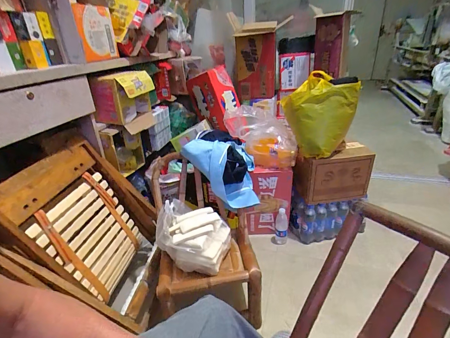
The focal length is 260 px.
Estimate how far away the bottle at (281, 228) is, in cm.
136.9
